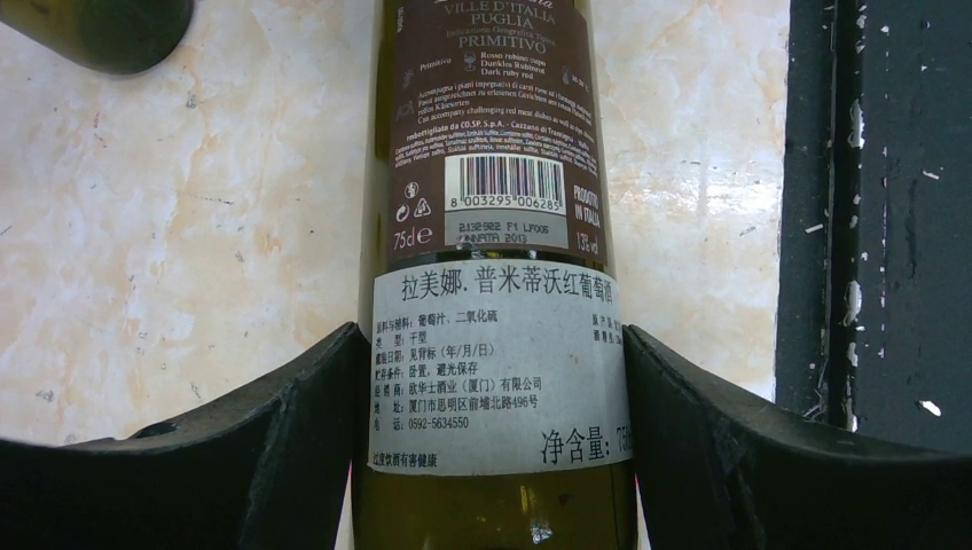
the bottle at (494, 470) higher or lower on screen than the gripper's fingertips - lower
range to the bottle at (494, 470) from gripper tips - 5.5 cm
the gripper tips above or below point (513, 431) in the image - above
